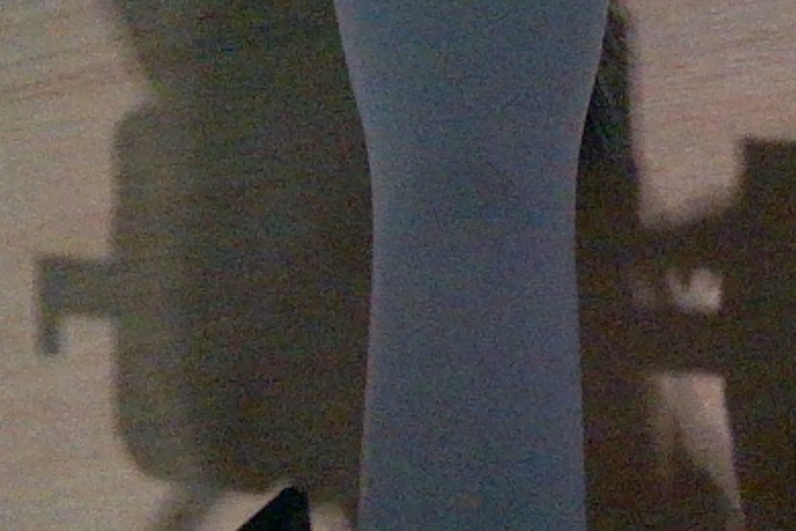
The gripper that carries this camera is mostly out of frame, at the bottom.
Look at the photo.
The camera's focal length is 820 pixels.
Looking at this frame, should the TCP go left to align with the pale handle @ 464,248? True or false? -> true
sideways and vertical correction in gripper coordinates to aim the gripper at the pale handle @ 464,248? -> left: 1.3 cm / up: 3.2 cm
